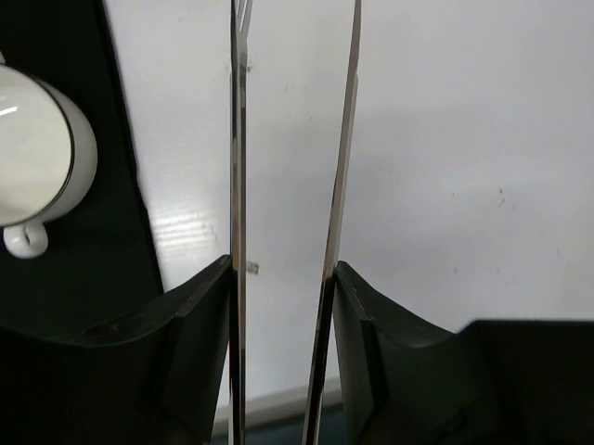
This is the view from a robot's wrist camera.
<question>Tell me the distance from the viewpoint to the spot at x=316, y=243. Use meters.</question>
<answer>0.327 m</answer>
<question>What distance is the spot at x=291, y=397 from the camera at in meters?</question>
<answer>0.335 m</answer>
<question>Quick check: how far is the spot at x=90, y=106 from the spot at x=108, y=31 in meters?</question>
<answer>0.061 m</answer>
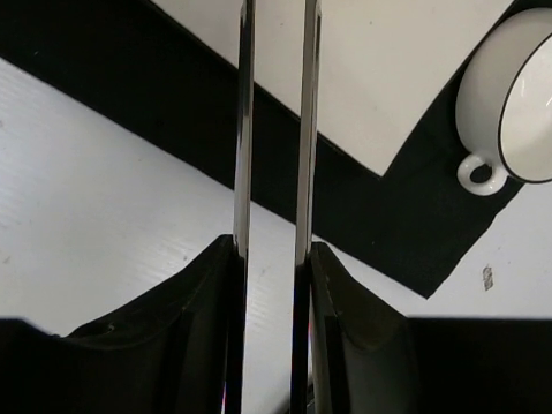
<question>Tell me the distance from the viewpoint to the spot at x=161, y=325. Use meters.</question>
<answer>0.076 m</answer>
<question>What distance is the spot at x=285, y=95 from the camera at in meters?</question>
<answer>0.250 m</answer>
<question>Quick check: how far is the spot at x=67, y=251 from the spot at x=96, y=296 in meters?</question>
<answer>0.037 m</answer>
